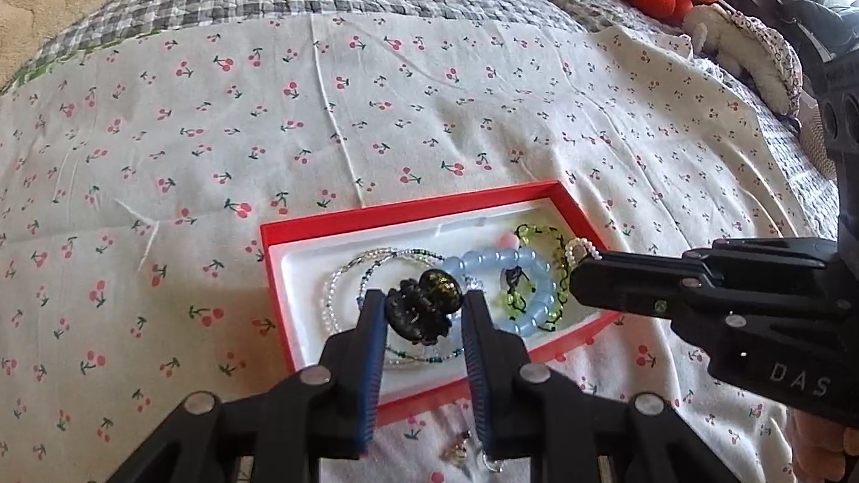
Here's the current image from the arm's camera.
- the red box at (321, 226) or the black beaded ornament at (419, 310) farther away: The red box
- the black beaded ornament at (419, 310) real width: 19 millimeters
